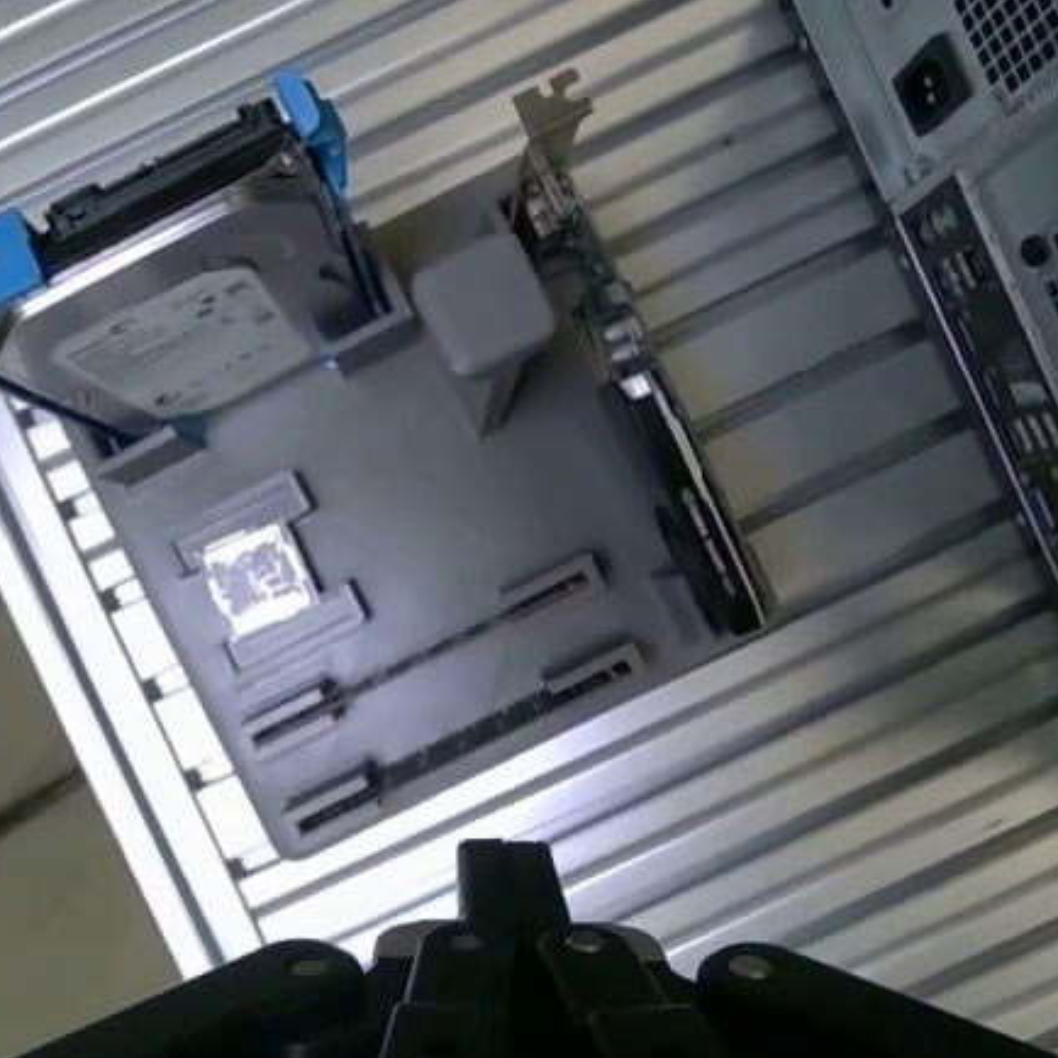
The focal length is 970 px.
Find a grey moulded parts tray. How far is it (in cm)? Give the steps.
Position in the image: (405, 571)
Edge pixels: (318, 364), (513, 754)
Span in the image = sqrt((513 - 318)^2 + (754 - 364)^2) = 436 px
Real span: about 16.9 cm
Depth = focal length * real span / span in the image = 970 * 16.9 / 436 = 37.6 cm
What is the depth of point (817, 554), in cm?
37.7
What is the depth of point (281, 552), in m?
0.362
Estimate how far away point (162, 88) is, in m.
0.378
